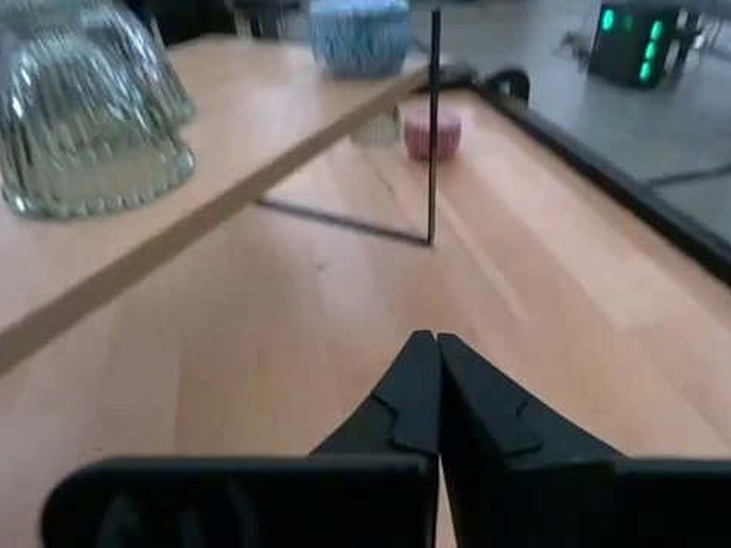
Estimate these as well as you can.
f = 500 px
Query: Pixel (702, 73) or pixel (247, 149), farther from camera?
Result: pixel (702, 73)
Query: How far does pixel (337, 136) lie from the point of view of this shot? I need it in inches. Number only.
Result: 9.8
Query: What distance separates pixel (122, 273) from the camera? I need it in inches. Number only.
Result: 6.3
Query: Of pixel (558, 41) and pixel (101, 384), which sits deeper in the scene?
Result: pixel (558, 41)
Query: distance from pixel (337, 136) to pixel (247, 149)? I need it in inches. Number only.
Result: 2.0
